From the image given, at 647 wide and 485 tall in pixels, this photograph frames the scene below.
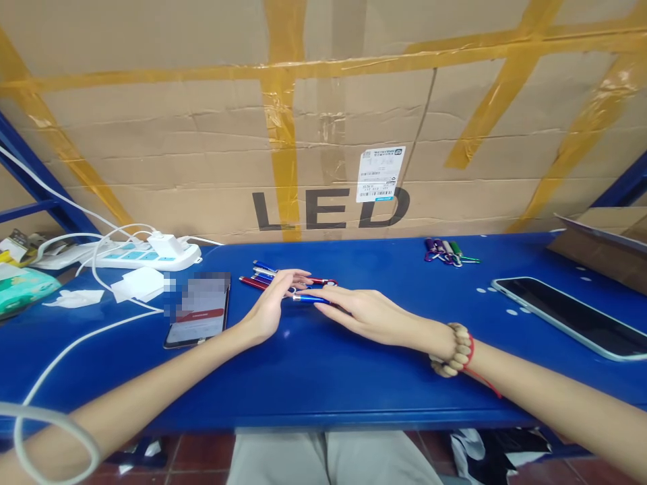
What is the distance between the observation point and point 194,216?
0.433 m

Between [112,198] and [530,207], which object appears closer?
[112,198]

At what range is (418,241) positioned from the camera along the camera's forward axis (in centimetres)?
52.4

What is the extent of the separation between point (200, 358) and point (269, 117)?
1.449 feet

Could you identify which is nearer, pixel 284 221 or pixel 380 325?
pixel 380 325

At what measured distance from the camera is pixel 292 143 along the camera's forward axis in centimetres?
36.5

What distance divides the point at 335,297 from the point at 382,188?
1.048ft

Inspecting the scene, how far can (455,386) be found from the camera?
0.237 meters

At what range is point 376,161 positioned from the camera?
41.1 cm

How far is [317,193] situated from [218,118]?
23.7 cm

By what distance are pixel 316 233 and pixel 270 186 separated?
17.7 centimetres

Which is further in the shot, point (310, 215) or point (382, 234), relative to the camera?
point (382, 234)

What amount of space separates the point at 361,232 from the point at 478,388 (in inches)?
14.58

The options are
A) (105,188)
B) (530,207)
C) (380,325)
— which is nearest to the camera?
(380,325)

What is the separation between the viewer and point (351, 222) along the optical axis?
504 millimetres

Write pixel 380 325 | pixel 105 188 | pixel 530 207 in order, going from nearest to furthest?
1. pixel 380 325
2. pixel 105 188
3. pixel 530 207

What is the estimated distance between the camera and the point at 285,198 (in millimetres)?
440

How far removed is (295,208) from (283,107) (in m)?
0.225

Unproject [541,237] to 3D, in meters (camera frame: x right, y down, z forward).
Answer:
(0.494, -0.014, 0.579)

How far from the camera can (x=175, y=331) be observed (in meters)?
0.251

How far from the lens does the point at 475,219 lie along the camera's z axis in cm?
54.8

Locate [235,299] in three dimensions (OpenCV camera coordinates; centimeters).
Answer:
(-14.5, 12.3, 33.0)

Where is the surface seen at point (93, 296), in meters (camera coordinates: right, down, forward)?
(-0.372, 0.118, 0.289)
